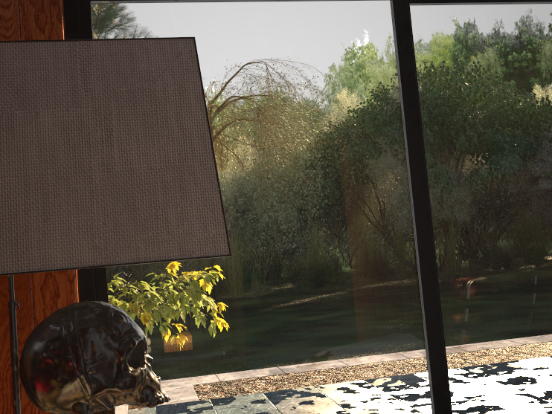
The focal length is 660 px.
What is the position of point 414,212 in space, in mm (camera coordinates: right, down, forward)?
(448, 16, 2153)

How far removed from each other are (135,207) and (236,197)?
4.15 feet

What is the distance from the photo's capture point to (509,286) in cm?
226

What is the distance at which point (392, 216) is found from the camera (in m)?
2.14

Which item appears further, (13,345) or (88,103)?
(13,345)

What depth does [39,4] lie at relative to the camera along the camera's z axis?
1.86 m

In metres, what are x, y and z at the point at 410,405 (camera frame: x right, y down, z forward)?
(0.42, 0.62, 2.11)

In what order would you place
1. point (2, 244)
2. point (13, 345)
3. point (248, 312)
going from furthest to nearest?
point (248, 312) → point (13, 345) → point (2, 244)

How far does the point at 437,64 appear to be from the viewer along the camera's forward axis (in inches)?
88.9

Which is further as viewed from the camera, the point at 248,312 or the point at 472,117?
the point at 472,117

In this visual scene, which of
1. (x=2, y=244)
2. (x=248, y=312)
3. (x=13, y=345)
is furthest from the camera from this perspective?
(x=248, y=312)

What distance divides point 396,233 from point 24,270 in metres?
1.55

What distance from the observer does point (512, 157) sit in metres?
2.30

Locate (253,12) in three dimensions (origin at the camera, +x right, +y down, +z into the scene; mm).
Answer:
(-72, -623, 2082)

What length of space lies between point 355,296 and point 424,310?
0.23 meters

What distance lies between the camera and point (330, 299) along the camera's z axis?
2.08 metres

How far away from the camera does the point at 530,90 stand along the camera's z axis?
233 centimetres

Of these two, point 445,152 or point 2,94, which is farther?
point 445,152

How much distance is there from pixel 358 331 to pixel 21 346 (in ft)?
3.26

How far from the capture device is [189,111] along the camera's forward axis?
799 millimetres

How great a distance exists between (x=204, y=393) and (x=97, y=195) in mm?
1340

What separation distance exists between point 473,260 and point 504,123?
49 centimetres

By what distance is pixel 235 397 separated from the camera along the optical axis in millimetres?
1997
